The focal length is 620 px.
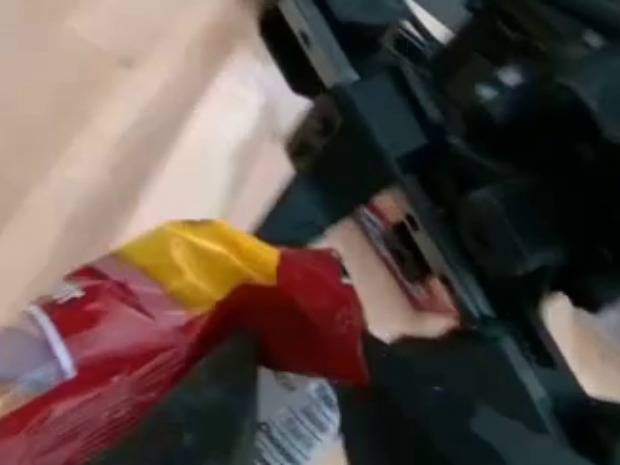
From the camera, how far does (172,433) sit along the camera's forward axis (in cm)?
6.5

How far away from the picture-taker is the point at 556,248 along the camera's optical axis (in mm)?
156

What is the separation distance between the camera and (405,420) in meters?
0.073

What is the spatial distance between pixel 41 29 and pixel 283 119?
6.48 inches

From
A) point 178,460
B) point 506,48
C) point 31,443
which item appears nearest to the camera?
point 178,460

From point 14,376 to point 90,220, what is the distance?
7.94 inches

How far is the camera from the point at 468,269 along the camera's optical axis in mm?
174

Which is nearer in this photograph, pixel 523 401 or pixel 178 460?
pixel 178 460

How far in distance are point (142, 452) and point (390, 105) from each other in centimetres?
12.1

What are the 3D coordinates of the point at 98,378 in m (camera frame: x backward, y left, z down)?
(-0.099, 0.035, 0.024)

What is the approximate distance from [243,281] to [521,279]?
0.288 feet

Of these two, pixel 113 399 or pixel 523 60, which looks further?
pixel 523 60

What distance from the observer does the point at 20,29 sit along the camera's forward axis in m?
0.328

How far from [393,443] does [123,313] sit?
0.175 feet

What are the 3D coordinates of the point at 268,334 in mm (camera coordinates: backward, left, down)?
(-105, 7, 17)

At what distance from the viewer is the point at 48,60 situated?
32.8 cm

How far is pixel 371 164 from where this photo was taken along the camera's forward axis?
0.159m

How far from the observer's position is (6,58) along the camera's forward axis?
31.1 centimetres

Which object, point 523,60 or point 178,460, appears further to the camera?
point 523,60

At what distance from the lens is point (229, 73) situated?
16.49 inches

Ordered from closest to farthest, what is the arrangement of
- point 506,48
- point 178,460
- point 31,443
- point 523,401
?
point 178,460, point 31,443, point 523,401, point 506,48

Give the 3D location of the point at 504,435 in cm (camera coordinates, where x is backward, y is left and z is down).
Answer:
(-6.9, -2.1, 2.2)
